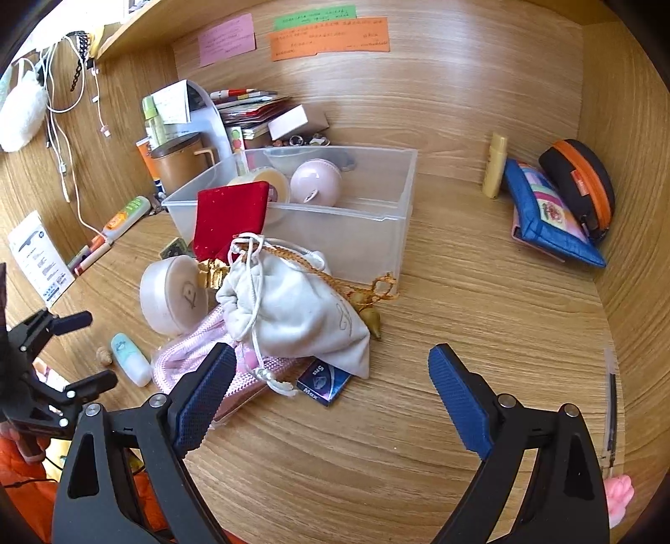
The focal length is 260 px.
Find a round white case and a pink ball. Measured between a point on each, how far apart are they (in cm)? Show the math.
Round white case: pixel (171, 295), depth ~ 16.5 cm
Pink ball: pixel (316, 181), depth ~ 27.6 cm
Gap in the image plane ~ 15.8 cm
Depth gap = 27.6 - 16.5 = 11.1 cm
Distance = sqrt(gap in the image plane**2 + depth gap**2) = sqrt(15.8**2 + 11.1**2) = 19.3 cm
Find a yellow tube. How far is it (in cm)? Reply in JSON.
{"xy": [494, 165], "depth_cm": 29.3}
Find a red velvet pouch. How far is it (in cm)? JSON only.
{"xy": [230, 218], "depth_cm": 18.8}
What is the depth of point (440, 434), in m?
0.13
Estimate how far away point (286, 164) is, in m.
0.33
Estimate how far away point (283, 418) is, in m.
0.15
